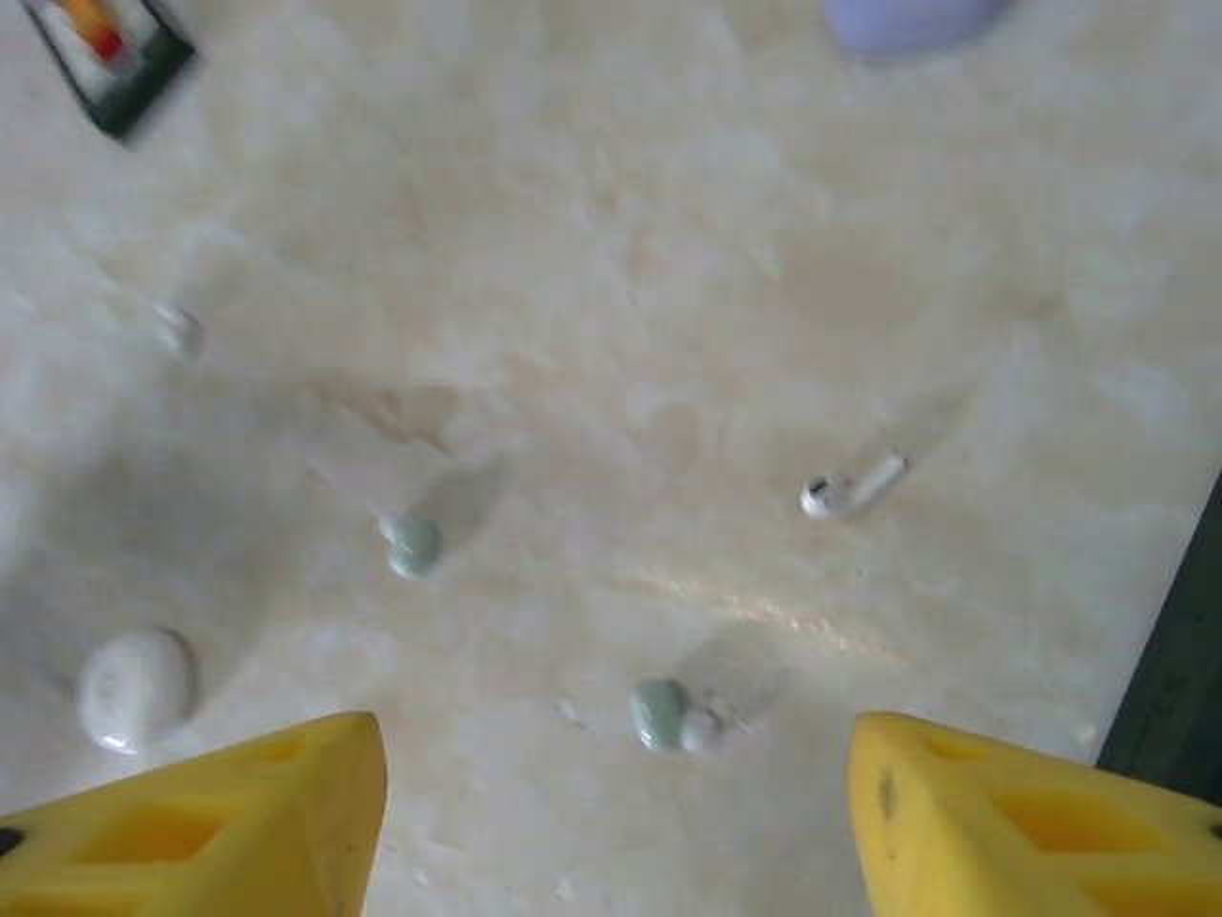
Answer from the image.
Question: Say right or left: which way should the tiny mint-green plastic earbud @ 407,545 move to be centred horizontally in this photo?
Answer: right

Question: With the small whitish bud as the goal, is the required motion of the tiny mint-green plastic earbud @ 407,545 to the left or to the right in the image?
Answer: right

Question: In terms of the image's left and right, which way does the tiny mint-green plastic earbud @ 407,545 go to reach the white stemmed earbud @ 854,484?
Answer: right

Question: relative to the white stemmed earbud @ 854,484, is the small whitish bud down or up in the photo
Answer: down

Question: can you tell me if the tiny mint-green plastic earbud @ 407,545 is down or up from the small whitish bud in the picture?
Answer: up

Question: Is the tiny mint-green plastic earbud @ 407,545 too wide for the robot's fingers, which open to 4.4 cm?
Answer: no

